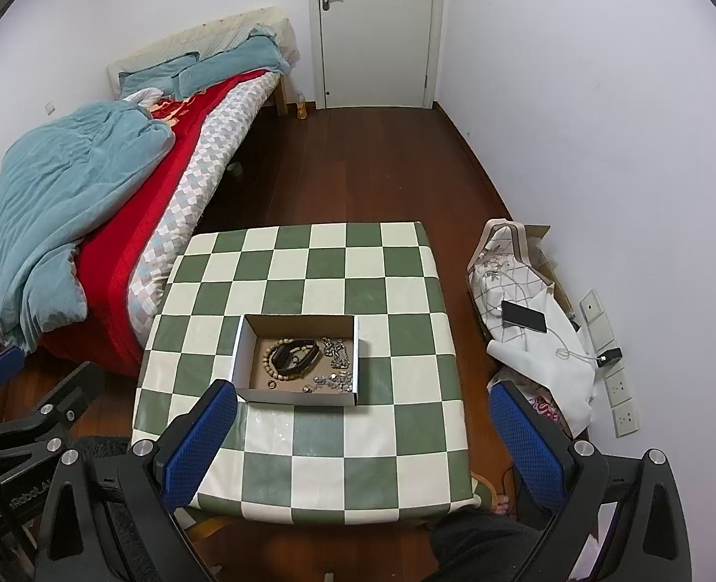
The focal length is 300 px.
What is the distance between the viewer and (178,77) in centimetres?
143.9

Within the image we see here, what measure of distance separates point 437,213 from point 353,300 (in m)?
0.99

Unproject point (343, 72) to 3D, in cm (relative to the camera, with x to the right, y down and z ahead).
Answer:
(-11.7, -167.2, 188.7)

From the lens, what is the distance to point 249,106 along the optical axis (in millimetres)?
1206

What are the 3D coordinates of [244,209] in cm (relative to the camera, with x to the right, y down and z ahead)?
(-56.7, -40.9, 141.4)

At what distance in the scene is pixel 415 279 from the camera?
1.900ft

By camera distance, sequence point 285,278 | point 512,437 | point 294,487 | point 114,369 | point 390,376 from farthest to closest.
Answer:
1. point 114,369
2. point 285,278
3. point 390,376
4. point 294,487
5. point 512,437

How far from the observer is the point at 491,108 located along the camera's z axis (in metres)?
1.25

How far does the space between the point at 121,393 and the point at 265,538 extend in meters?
0.76

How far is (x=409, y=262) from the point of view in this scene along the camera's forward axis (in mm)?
605

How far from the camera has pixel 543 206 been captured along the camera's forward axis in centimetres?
97.1

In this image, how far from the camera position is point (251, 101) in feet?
4.03

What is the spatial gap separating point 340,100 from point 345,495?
8.293 feet

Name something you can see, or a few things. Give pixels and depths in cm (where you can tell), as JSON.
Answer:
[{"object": "wooden bead bracelet", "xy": [266, 358]}, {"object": "open cardboard box", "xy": [239, 340], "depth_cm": 42.9}, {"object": "phone", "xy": [523, 317], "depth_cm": 79.6}, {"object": "bed", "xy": [93, 216]}, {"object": "black band", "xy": [292, 354]}, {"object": "white door", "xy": [377, 29]}]

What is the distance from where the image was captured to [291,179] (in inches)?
61.02

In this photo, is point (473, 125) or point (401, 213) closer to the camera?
point (401, 213)

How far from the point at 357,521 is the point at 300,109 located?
8.005ft

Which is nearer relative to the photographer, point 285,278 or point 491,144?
point 285,278
